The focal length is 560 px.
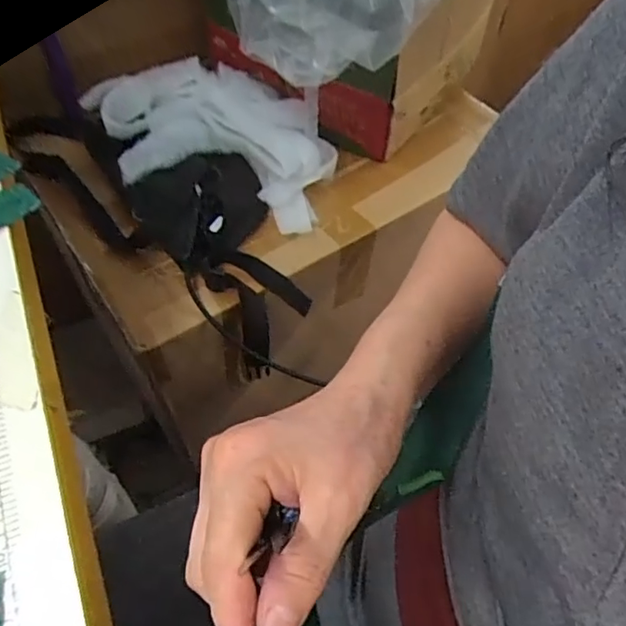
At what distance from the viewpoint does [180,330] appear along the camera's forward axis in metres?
0.580

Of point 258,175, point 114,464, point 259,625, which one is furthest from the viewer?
point 114,464

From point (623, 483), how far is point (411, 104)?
0.610 meters

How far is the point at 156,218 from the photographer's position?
0.627 metres

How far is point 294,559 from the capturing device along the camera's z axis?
19.5 centimetres

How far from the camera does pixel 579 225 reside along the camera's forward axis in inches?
8.15

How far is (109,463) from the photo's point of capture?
949mm

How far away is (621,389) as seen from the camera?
7.28 inches

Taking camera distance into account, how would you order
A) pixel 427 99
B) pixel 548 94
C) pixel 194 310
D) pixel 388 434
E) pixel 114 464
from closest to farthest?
pixel 388 434 < pixel 548 94 < pixel 194 310 < pixel 427 99 < pixel 114 464

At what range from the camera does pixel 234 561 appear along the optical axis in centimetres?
19.1

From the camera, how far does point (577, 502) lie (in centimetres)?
19.0

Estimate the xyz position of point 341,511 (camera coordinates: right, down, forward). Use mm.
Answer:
(10, 71, 202)

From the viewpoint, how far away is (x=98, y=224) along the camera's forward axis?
64.9 centimetres

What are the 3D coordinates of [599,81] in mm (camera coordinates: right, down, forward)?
(113, -91, 222)

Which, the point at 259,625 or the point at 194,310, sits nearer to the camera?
the point at 259,625

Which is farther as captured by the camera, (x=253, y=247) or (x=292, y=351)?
(x=292, y=351)

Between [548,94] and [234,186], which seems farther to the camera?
[234,186]

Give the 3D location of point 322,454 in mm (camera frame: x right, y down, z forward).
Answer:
(4, 52, 209)

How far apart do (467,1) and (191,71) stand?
1.127ft

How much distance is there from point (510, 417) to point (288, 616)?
109 millimetres

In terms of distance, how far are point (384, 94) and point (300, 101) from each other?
10.2 cm

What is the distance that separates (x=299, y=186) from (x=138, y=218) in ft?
0.623

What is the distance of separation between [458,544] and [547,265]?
0.155 metres
